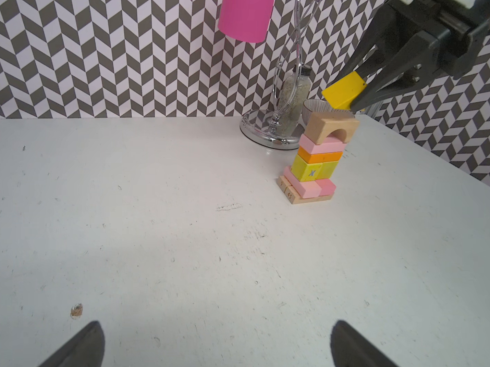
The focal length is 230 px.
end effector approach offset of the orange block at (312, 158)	25.8 cm.
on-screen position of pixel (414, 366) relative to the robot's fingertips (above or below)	Below.
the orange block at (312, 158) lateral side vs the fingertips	Right.
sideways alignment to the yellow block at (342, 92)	15.4 cm right.
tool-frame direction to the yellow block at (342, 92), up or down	Up.
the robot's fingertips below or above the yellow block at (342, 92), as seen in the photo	Below.
